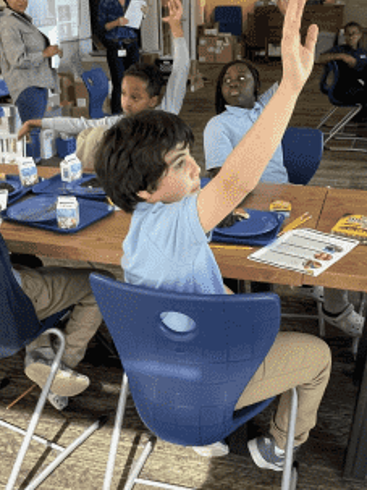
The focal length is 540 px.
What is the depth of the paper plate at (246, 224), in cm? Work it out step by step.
Edges: (216, 227), (277, 227)
Actual span: about 20.4 cm
Span in pixels = 277 - 216 = 61 px
Distance from the camera = focal length * actual span / span in pixels = 540 * 20.4 / 61 = 180.6 cm
